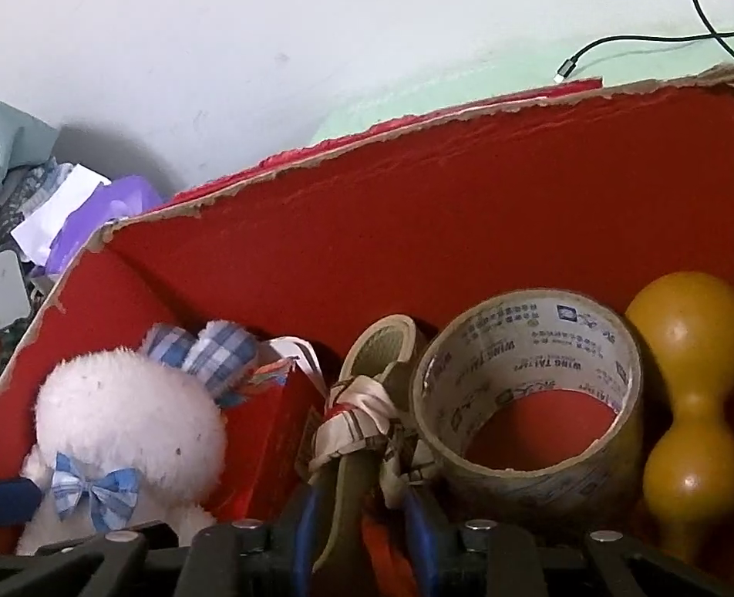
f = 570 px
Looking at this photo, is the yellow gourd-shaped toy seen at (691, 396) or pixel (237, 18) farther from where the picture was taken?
pixel (237, 18)
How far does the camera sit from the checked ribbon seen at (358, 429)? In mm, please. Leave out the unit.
211
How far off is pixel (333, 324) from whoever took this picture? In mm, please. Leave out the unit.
276
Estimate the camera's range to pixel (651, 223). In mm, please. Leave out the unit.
194
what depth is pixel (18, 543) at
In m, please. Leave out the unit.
0.184
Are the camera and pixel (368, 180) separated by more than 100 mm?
yep
